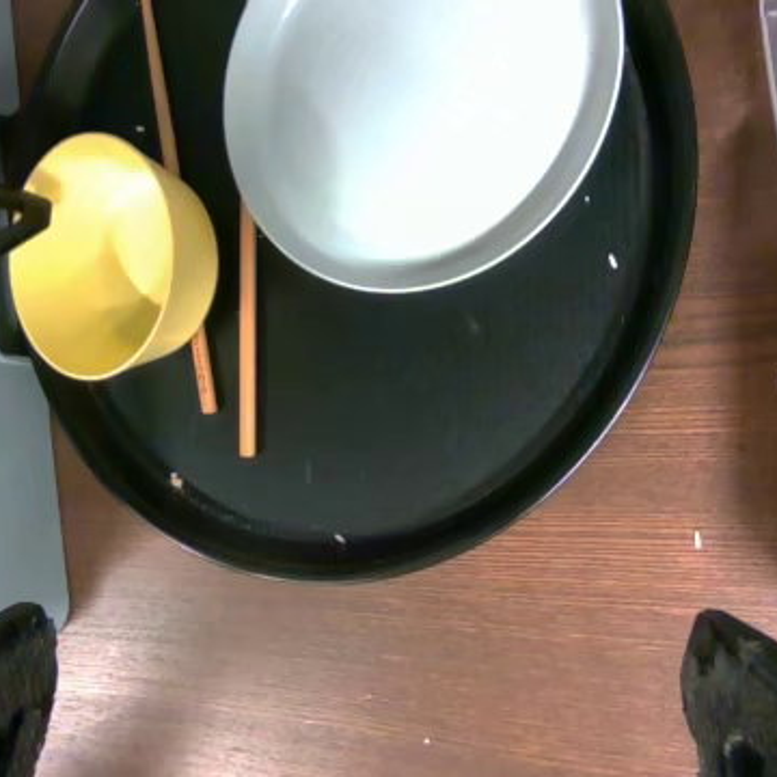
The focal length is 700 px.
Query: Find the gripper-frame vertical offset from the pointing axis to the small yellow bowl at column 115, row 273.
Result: Down: 3.4 centimeters.
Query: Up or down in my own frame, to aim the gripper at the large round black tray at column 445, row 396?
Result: Down.
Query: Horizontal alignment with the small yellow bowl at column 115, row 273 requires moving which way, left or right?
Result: Left.
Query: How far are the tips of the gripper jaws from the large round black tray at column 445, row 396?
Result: 23.8 centimeters.
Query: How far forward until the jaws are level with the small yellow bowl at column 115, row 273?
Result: 31.3 centimeters.
